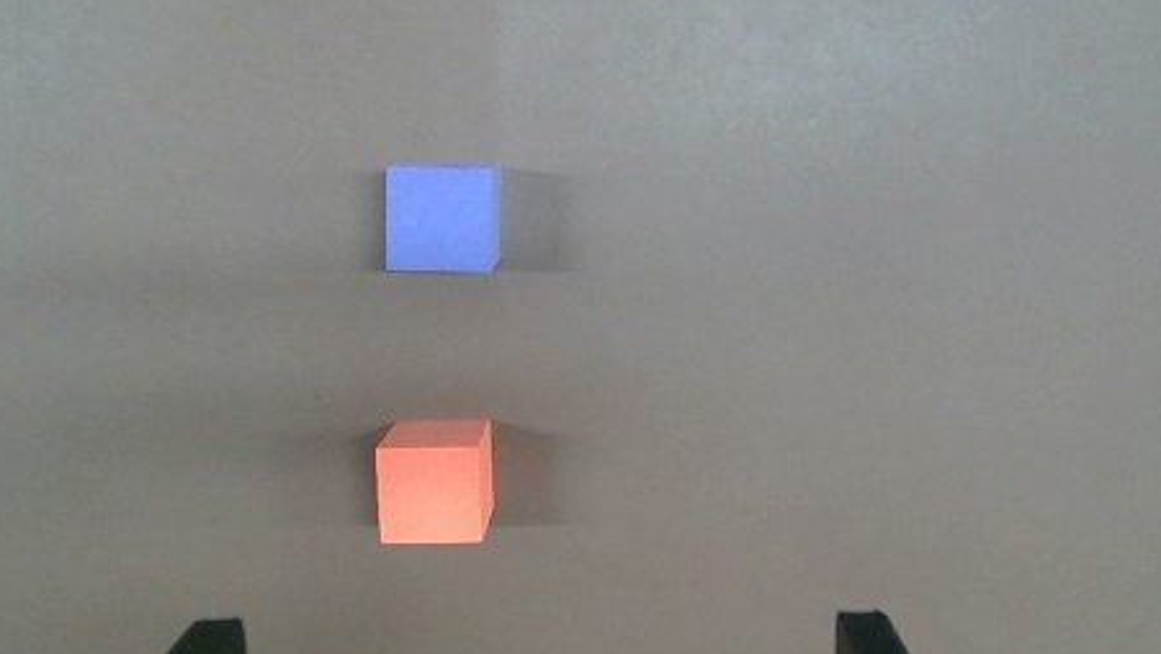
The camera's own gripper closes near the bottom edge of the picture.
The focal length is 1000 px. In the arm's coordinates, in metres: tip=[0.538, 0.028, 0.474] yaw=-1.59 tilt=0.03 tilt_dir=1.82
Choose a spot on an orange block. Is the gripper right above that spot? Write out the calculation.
Orange block: pixel (436, 482)
Spot straight below the gripper: (604, 270)
Gap right in the picture: about -0.101 m
Gap up in the picture: about -0.119 m
Picture right, in the arm's axes = (cos(yaw), sin(yaw)) = (cos(-1.59), sin(-1.59)) = (-0.019, -1.000)
Picture up, in the arm's axes = (-sin(yaw), cos(yaw)) = (1.000, -0.019)
Move = gap right * picture right + gap up * picture up = -0.101 * (-0.019, -1.000) + (-0.119) * (1.000, -0.019) = (-0.117, 0.103) m
Target = tip + move = (0.538, 0.028) + (-0.117, 0.103) = (0.421, 0.131) m
Length of the move = sqrt((-0.117)^2 + 0.103^2) = 0.156 m
Lined up (within 0.02 m)? 0.156 >= 0.02, so no
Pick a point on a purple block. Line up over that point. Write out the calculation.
Purple block: pixel (446, 222)
Spot straight below the gripper: (604, 270)
Gap right in the picture: about -0.089 m
Gap up in the picture: about 0.036 m
Picture right, in the arm's axes = (cos(yaw), sin(yaw)) = (cos(-1.59), sin(-1.59)) = (-0.019, -1.000)
Picture up, in the arm's axes = (-sin(yaw), cos(yaw)) = (1.000, -0.019)
Move = gap right * picture right + gap up * picture up = -0.089 * (-0.019, -1.000) + 0.036 * (1.000, -0.019) = (0.038, 0.088) m
Target = tip + move = (0.538, 0.028) + (0.038, 0.088) = (0.576, 0.116) m
Length of the move = sqrt(0.038^2 + 0.088^2) = 0.096 m
Lined up to begin with (within 0.02 m)? 0.096 >= 0.02, so no
